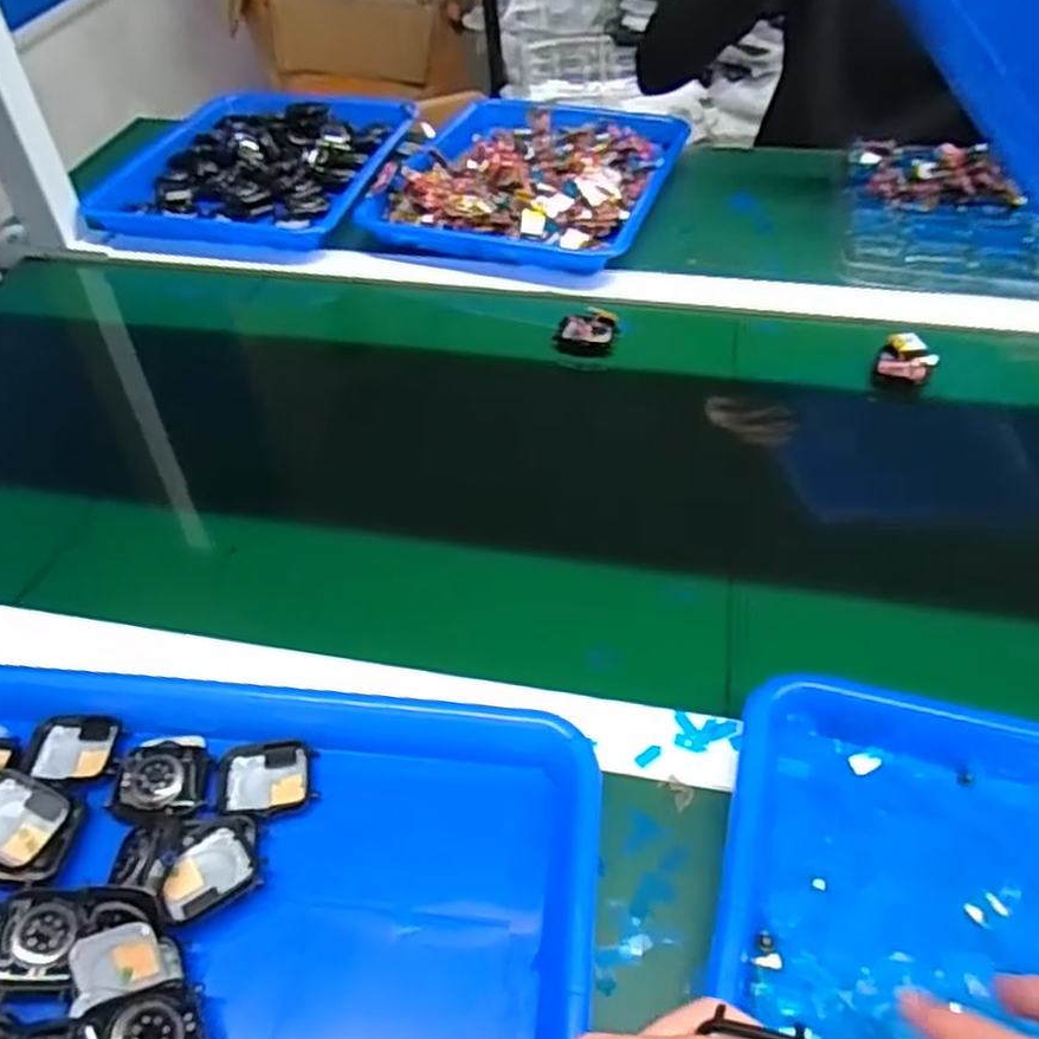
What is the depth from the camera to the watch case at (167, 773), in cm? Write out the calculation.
Edge pixels: (115, 779), (207, 778)
Physical span across the view: about 4.5 cm
Span in pixels = sqrt((207 - 115)^2 + (779 - 778)^2) = 92 px
Focal length: about 830 px
Depth = focal length * physical span / span in pixels = 830 * 4.5 / 92 = 40.6 cm
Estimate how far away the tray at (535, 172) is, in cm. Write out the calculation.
Edge pixels: (366, 197), (643, 226)
Physical span across the view: about 27.4 cm
Span in pixels = sqrt((643 - 366)^2 + (226 - 197)^2) = 279 px
Depth = focal length * physical span / span in pixels = 830 * 27.4 / 279 = 81.5 cm
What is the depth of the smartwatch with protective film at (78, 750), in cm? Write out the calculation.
Edge pixels: (28, 748), (114, 748)
Physical span across the view: about 4.3 cm
Span in pixels = 114 - 28 = 86 px
Depth = focal length * physical span / span in pixels = 830 * 4.3 / 86 = 41.5 cm
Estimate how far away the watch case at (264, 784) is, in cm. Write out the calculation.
Edge pixels: (220, 779), (312, 779)
Physical span across the view: about 4.5 cm
Span in pixels = 312 - 220 = 92 px
Depth = focal length * physical span / span in pixels = 830 * 4.5 / 92 = 40.6 cm
